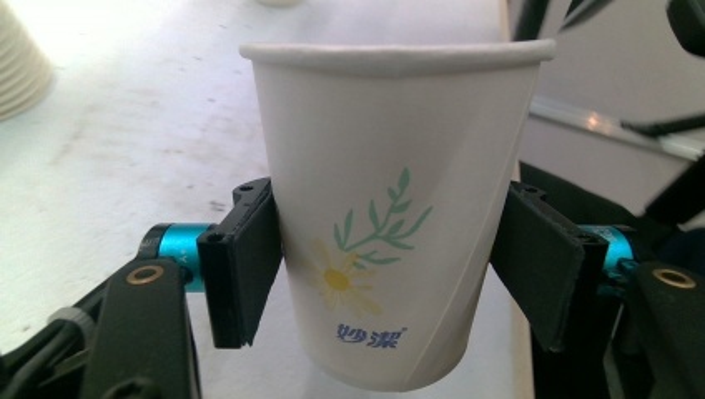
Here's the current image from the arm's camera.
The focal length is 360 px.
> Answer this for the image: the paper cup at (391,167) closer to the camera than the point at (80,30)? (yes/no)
Yes
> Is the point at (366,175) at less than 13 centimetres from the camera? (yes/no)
Yes
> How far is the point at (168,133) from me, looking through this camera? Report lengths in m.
Looks like 0.221 metres.
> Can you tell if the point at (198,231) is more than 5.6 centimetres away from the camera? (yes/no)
Yes
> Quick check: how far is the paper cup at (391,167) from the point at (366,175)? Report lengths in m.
roughly 0.005 metres
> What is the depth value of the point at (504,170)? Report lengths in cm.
Maybe 7.6 centimetres.
